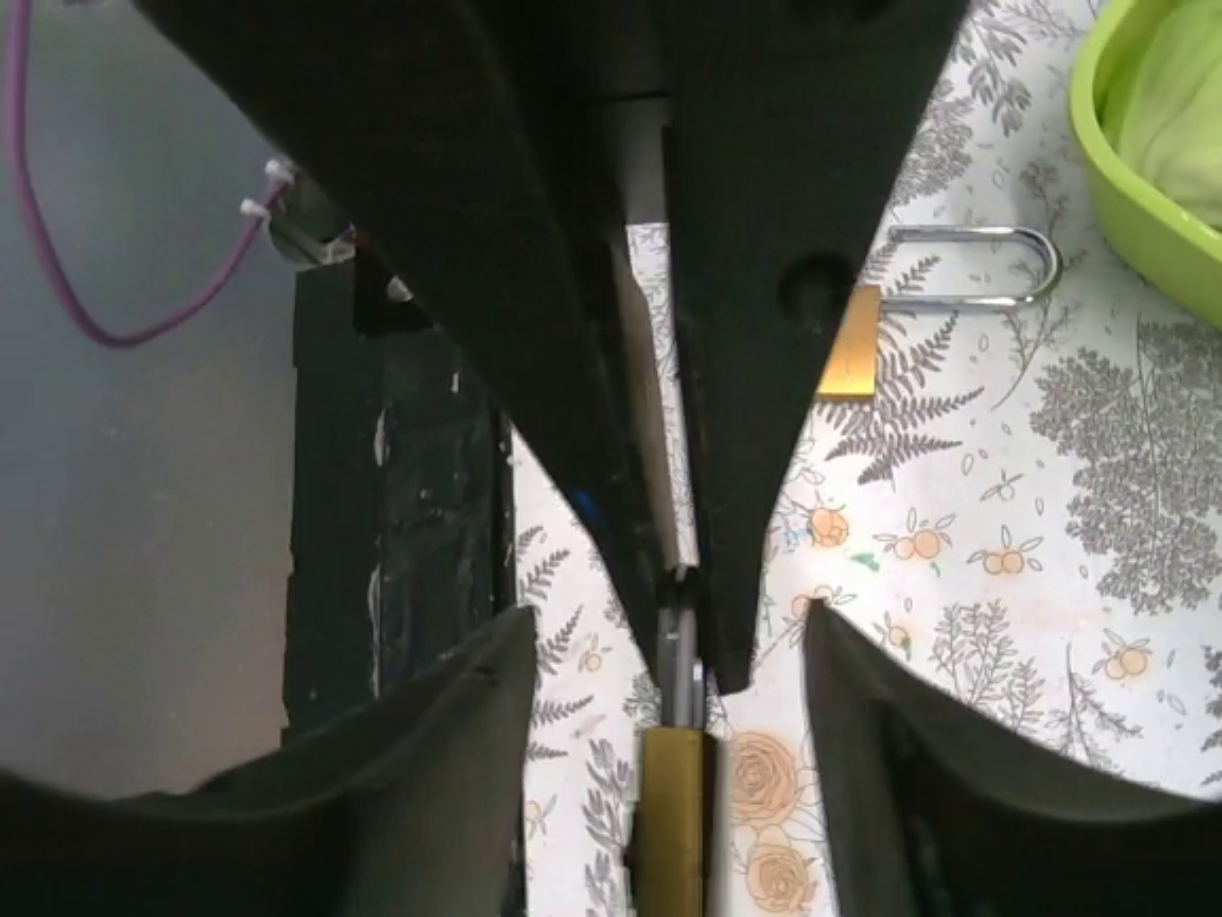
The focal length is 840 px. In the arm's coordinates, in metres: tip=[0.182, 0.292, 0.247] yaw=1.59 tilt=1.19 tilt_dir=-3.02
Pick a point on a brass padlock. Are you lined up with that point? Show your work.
Brass padlock: at (677, 860)
Going straight down, the gripper lands at: (671, 625)
Offset right in the image ≈ 0.011 m
Offset up in the image ≈ -0.036 m
Image right, in the arm's axes = (cos(yaw), sin(yaw)) = (cos(1.59), sin(1.59)) = (-0.019, 1.000)
Image up, in the arm's axes = (-sin(yaw), cos(yaw)) = (-1.000, -0.019)
Move = offset right × image right + offset up × image up = 0.011 × (-0.019, 1.000) + (-0.036) × (-1.000, -0.019) = (0.036, 0.012) m
New position = tip + move = (0.182, 0.292) + (0.036, 0.012) = (0.218, 0.304) m
Length of the move = √(0.036² + 0.012²) = 0.038 m
Lined up (within 0.02 m)? 0.038 ≥ 0.02, so no
